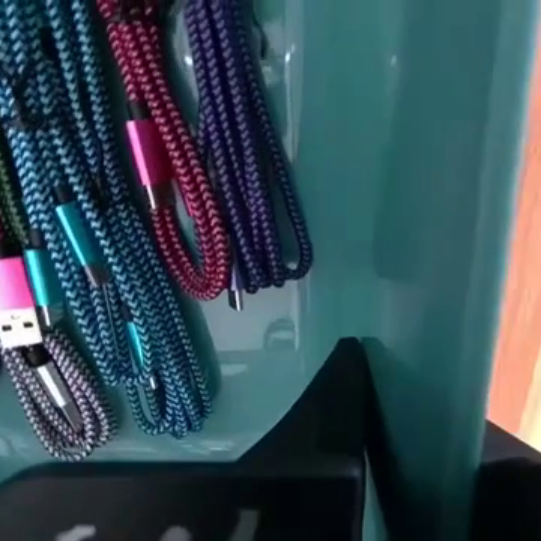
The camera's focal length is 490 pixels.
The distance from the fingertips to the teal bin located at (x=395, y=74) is 2.9 inches.
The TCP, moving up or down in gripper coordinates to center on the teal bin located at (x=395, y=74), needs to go 2.4 inches up.
